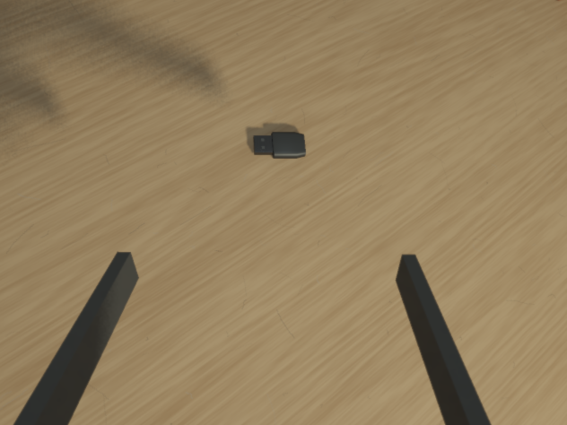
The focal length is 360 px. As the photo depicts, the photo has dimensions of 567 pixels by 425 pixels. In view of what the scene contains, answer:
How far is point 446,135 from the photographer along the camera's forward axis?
261 millimetres

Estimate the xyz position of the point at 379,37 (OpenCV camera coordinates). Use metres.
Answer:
(0.075, -0.136, 0.276)

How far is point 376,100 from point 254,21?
0.106 metres

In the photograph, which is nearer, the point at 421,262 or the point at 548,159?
the point at 421,262

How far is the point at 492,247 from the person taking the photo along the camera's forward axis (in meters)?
0.242

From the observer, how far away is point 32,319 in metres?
0.186

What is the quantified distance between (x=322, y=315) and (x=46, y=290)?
15.3cm

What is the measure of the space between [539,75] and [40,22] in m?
0.374

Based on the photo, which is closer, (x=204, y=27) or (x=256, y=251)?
(x=256, y=251)

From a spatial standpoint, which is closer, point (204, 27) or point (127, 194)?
point (127, 194)

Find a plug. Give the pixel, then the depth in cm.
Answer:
[280, 145], 22.9 cm

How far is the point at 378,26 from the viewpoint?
0.278 m

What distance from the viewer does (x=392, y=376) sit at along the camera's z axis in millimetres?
208

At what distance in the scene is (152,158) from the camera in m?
0.220

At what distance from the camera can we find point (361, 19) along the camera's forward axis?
0.910 ft

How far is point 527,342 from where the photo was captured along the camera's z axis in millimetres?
228

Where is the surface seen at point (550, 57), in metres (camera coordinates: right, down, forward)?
(0.225, -0.130, 0.300)

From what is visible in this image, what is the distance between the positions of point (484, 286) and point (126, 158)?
24.3 centimetres
